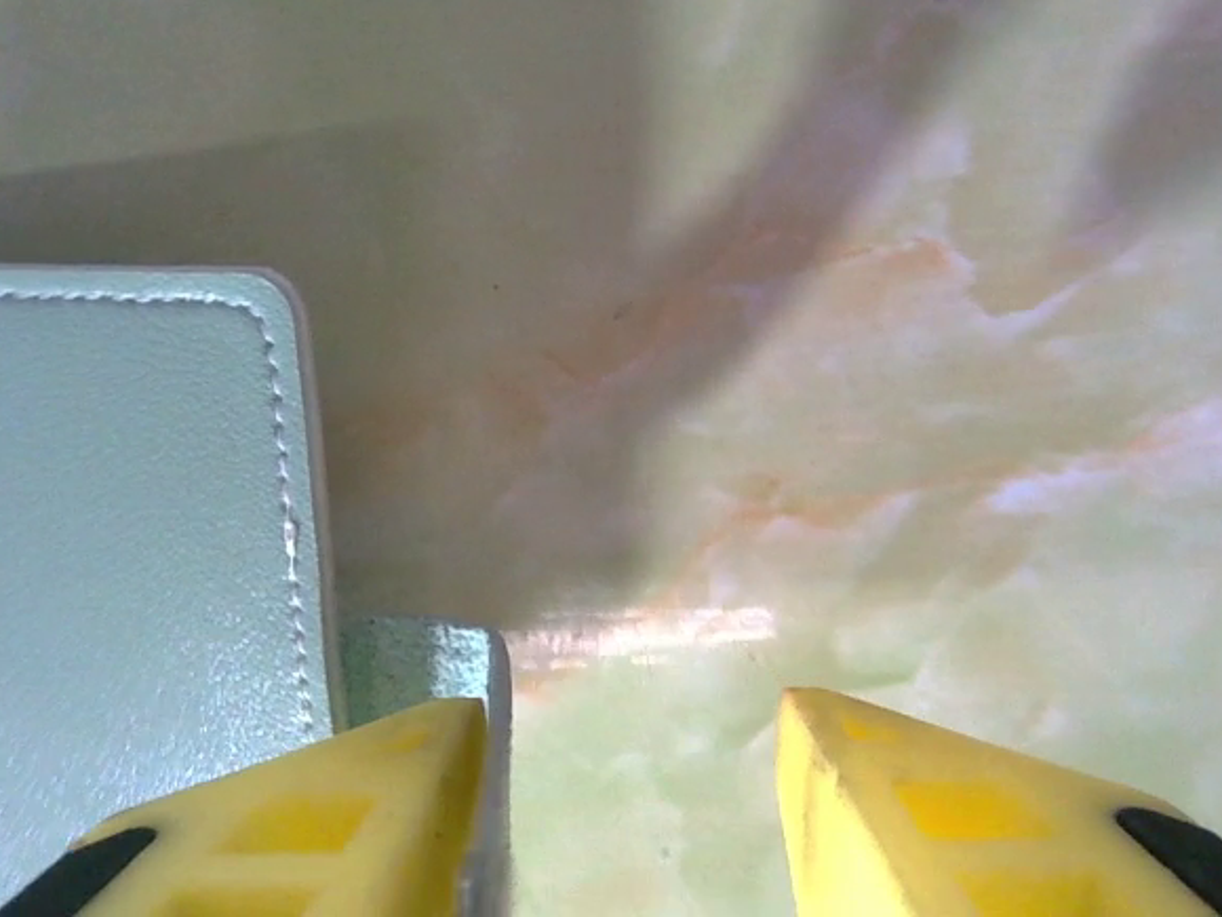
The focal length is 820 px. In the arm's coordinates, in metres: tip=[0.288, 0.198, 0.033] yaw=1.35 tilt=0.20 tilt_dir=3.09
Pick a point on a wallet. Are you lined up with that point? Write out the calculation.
Wallet: pixel (133, 563)
Where the gripper would land: (638, 633)
Gap right in the image ≈ -0.065 m
Gap up in the image ≈ 0.016 m
Image right, in the arm's axes = (cos(yaw), sin(yaw)) = (cos(1.35), sin(1.35)) = (0.219, 0.976)
Image up, in the arm's axes = (-sin(yaw), cos(yaw)) = (-0.976, 0.219)
Move = gap right × image right + gap up × image up = -0.065 × (0.219, 0.976) + 0.016 × (-0.976, 0.219) = (-0.030, -0.060) m
Target = tip + move = (0.288, 0.198) + (-0.030, -0.060) = (0.258, 0.138) m
Distance to move = √((-0.030)² + (-0.060)²) = 0.067 m
Lined up (within 0.02 m)? 0.067 ≥ 0.02, so no
